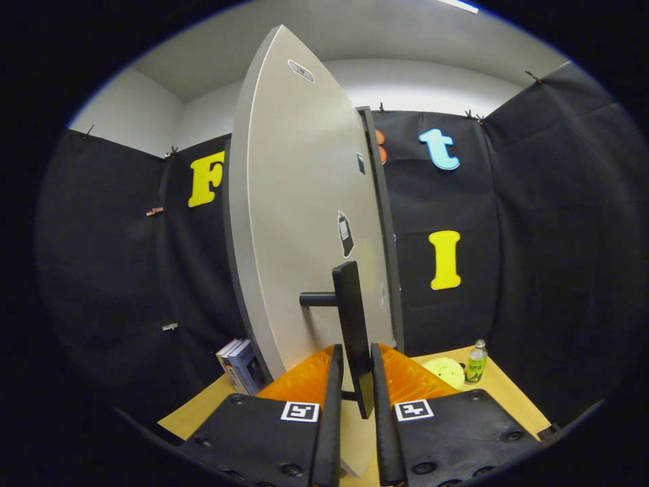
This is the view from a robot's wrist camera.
Subtracting the depth of the point at (486, 375) from that of the point at (413, 96) gives 42.5 cm.
Looking at the point at (452, 354) and the table near (508, 392), the camera sits closer to the table near (508, 392).
Measured from the camera, the green bottle near (476, 362) is 43.9 cm away.
The range from the camera to the point at (526, 161) is 55.9 cm.
